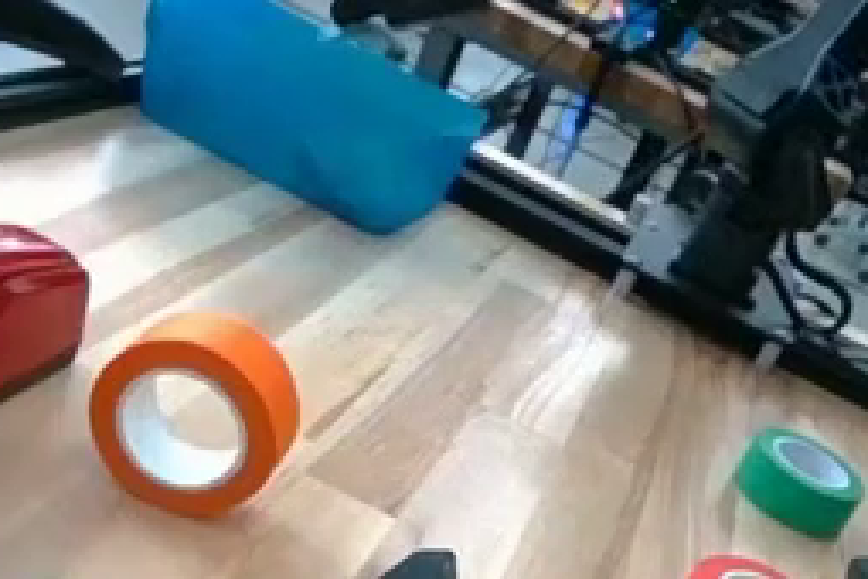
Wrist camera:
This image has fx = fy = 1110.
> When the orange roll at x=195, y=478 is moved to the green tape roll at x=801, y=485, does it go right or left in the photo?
right
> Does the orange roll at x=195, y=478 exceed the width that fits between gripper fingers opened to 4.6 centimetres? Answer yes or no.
yes
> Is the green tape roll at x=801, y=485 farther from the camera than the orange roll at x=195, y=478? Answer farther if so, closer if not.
farther
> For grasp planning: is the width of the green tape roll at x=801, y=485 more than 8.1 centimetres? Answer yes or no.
no
